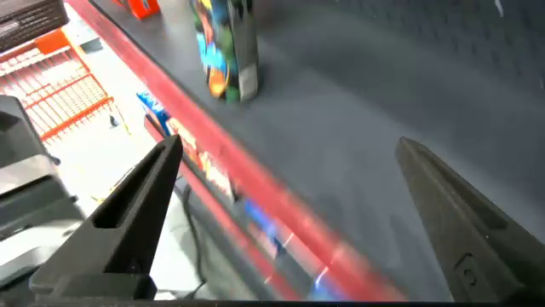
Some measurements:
the spot at pixel 279,25/the spot at pixel 521,266 closer to camera: spot at pixel 521,266
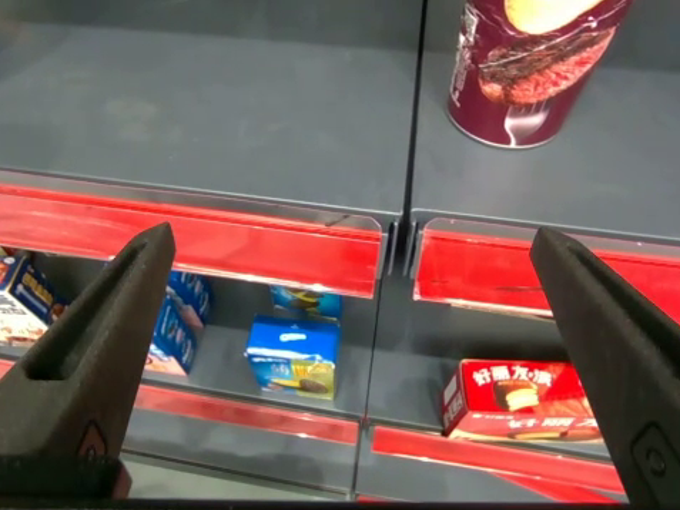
the spot at pixel 261,465/the shelf near 154,97 closer to camera: shelf near 154,97
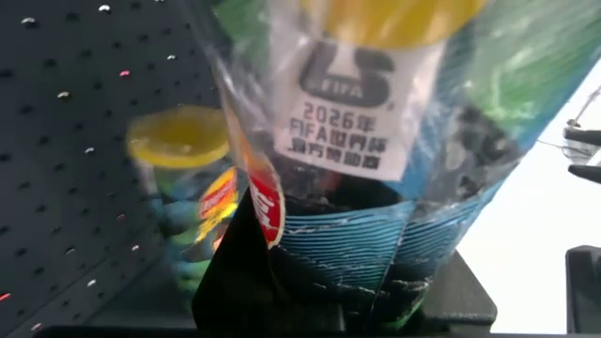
the spot at pixel 70,105/the spot at pixel 138,216 closer to camera: spot at pixel 70,105
